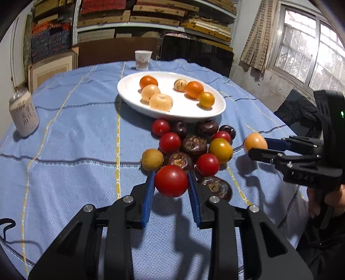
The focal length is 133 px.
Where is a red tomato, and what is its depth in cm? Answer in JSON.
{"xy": [171, 182], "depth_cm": 10.7}
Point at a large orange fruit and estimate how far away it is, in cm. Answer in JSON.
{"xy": [255, 141], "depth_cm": 16.2}
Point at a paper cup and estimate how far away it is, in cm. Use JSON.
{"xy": [143, 59], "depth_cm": 45.1}
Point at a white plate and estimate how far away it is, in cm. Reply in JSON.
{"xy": [131, 101], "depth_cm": 20.6}
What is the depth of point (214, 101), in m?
0.29
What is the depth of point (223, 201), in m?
0.07
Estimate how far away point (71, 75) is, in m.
0.40
